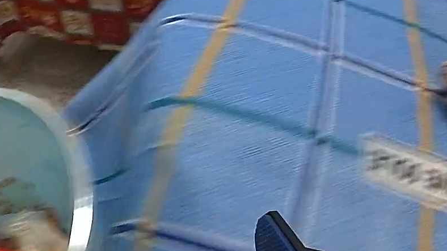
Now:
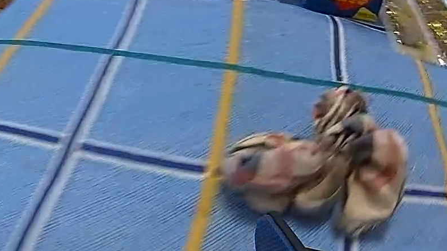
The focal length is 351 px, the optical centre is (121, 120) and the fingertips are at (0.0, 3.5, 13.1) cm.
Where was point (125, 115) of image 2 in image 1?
[358, 41]
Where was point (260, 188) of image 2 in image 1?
out of view
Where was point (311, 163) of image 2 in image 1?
out of view
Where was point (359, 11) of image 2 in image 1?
out of view
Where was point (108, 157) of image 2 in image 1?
[357, 67]
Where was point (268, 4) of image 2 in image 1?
out of view
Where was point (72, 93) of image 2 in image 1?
[314, 20]
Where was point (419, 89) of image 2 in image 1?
out of view
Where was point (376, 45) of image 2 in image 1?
out of view
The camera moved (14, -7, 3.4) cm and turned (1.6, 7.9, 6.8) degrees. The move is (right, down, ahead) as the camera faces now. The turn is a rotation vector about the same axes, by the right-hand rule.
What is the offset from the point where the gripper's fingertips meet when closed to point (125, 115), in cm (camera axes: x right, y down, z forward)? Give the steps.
Match in image 1: (358, 41)
Lens distortion: too large to triangulate
Estimated depth ~ 21.0 cm
Right of the camera = (x - centre x) * depth / focal length = (125 - 121) * 21.0 / 351 = 0.2 cm
Down from the camera = (y - centre y) * depth / focal length = (115 - 120) * 21.0 / 351 = -0.3 cm
Offset = (right, down, depth) - fingertips = (0.2, -0.3, 21.0) - (0.0, 3.5, 13.1) = (0.2, -3.8, 7.9) cm
If I closed now, would that point be between the fingertips? no
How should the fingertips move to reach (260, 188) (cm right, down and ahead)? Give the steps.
Match in image 1: out of view, so can't triangulate
Estimated depth ~ 15.4 cm
Right of the camera ~ 6.5 cm
Down from the camera ~ 3.2 cm
Offset = (right, down, depth) - fingertips = (6.5, 3.2, 15.4) - (0.0, 3.5, 13.1) = (6.5, -0.3, 2.3) cm
If I closed now, would that point be between the fingertips? no
